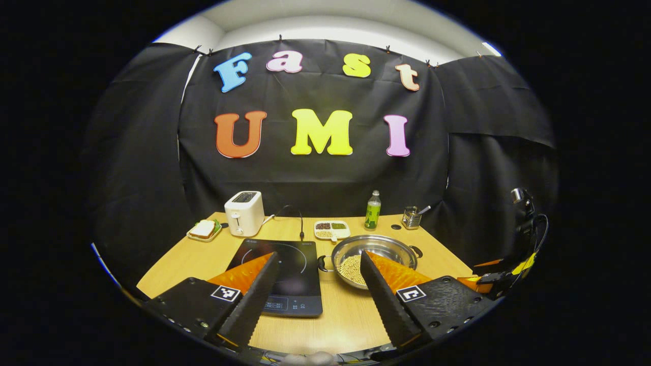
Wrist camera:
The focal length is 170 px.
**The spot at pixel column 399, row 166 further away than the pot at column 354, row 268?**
yes

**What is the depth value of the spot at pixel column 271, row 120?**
It's 76.5 cm away.

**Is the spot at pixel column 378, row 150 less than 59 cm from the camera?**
no

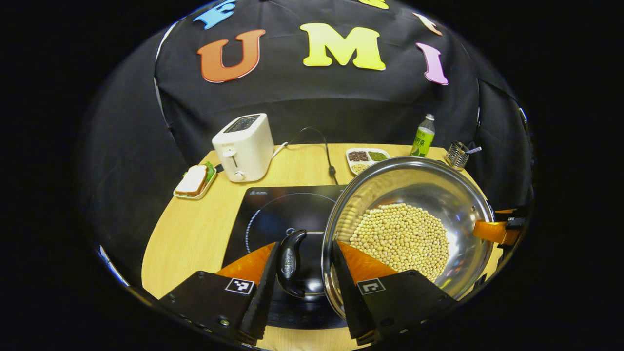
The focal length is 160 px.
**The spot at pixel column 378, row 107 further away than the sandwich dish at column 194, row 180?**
yes

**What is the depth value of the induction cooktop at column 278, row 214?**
It's 28.6 cm away.

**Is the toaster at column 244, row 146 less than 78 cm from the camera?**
yes

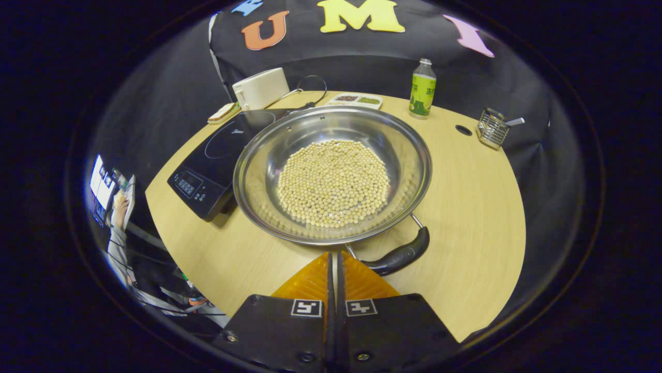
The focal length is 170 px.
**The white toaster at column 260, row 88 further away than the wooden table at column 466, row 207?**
yes

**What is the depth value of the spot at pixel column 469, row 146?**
It's 29.8 cm away.

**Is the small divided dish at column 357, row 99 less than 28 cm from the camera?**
no

